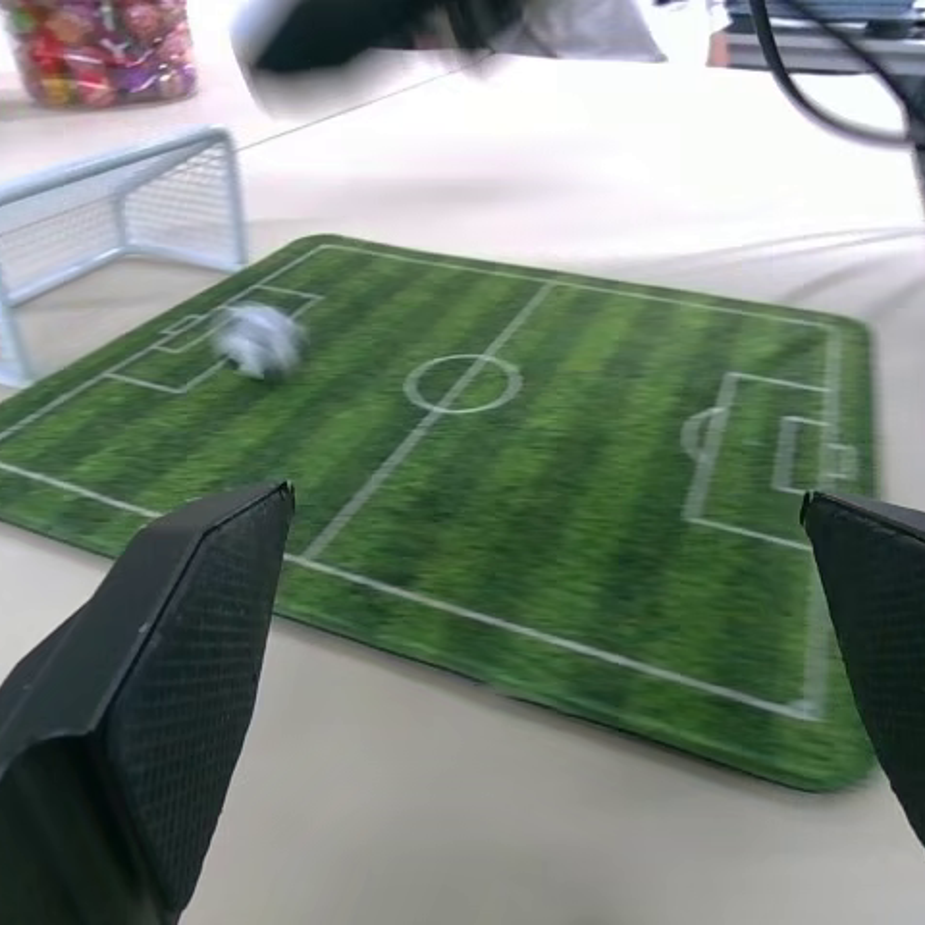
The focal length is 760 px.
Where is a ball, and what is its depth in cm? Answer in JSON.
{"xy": [257, 338], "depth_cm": 23.6}
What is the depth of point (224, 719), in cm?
7.9
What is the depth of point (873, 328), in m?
0.273
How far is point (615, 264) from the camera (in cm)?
32.1
